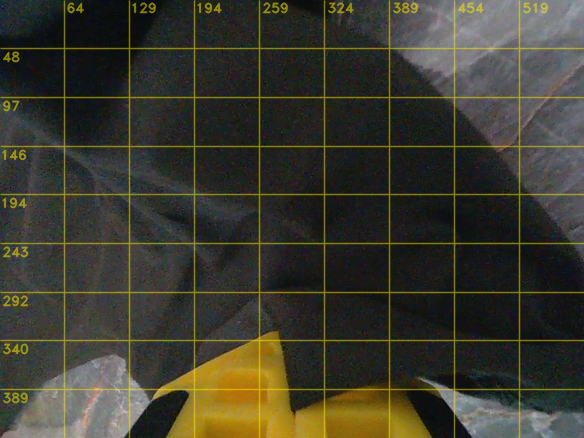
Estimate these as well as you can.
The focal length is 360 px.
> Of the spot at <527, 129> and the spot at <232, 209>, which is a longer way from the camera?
The spot at <232, 209> is the farther one.
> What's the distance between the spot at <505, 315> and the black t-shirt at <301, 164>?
Around 6 centimetres.
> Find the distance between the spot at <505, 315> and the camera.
That's 8 centimetres.
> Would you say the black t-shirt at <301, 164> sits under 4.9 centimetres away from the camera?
No
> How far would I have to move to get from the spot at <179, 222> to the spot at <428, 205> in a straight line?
Approximately 8 centimetres.
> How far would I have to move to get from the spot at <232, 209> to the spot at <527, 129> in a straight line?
About 7 centimetres, straight-line.
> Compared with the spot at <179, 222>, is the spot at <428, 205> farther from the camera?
No
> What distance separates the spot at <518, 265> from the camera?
The camera is 7 centimetres from the spot at <518, 265>.
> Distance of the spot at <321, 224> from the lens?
Estimated at 9 centimetres.
